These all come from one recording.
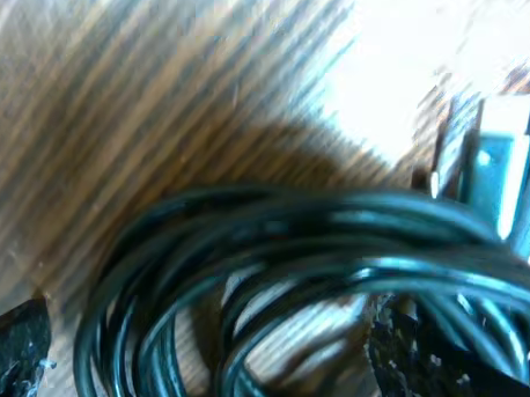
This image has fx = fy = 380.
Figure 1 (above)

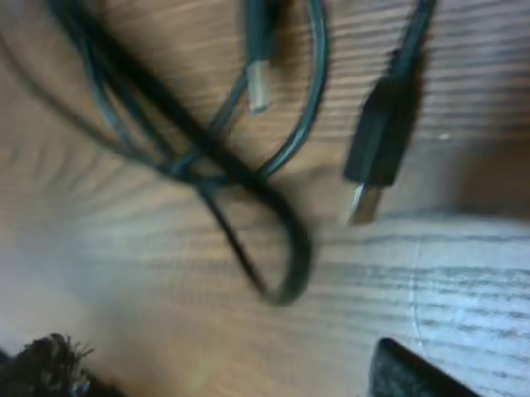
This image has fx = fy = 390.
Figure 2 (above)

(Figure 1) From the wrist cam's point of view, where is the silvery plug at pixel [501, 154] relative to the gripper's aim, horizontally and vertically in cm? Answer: 6.7 to the right and 4.2 up
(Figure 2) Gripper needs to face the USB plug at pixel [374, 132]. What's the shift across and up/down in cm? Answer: 3.8 to the right and 4.8 up
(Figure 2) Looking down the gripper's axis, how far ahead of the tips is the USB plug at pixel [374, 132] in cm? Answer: 3.0
